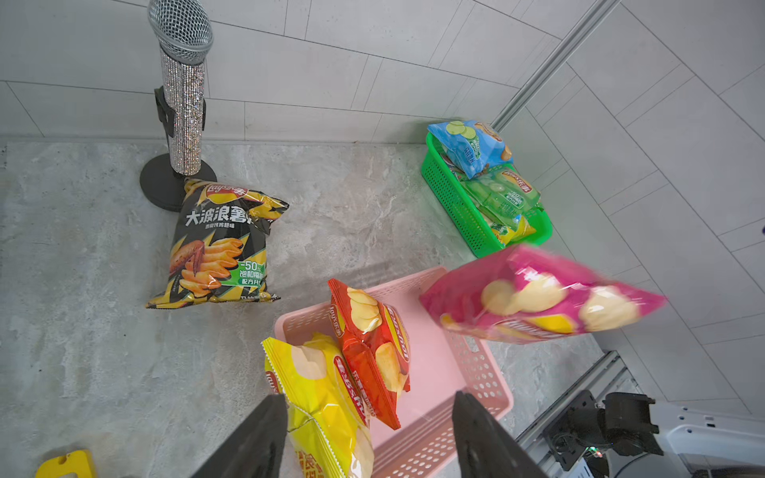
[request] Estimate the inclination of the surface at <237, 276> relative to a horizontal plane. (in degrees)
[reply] about 16°
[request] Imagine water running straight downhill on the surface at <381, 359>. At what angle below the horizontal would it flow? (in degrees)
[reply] about 6°
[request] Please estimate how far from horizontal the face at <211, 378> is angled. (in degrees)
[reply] about 0°
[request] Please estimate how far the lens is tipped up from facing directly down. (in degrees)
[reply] about 40°
